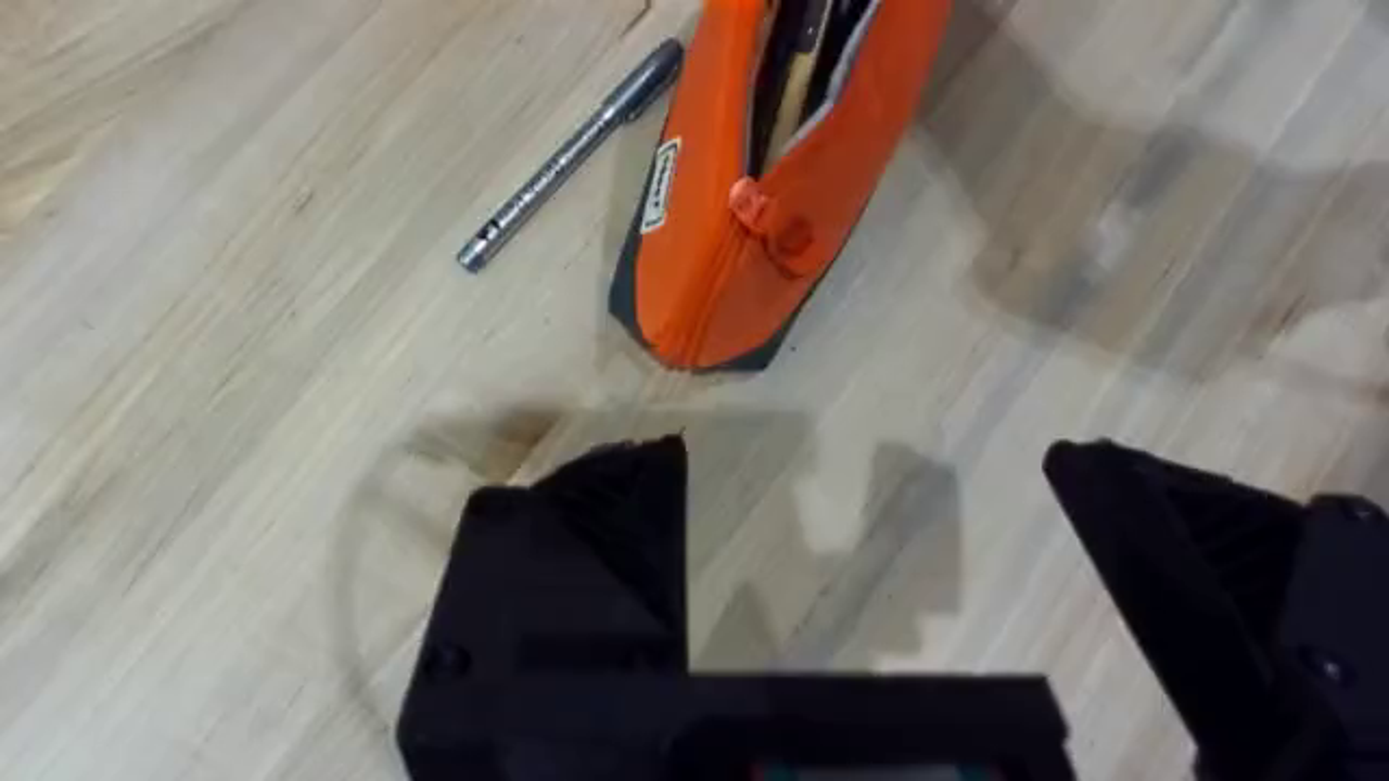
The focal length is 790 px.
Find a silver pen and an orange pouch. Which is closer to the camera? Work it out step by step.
Silver pen: at (647, 79), depth ≈ 36.1 cm
Orange pouch: at (734, 237), depth ≈ 27.2 cm
Comparison: 27.2 < 36.1
Closer to the camera: orange pouch
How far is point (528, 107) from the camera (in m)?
0.361
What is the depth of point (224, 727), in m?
0.317
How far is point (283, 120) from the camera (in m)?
0.349
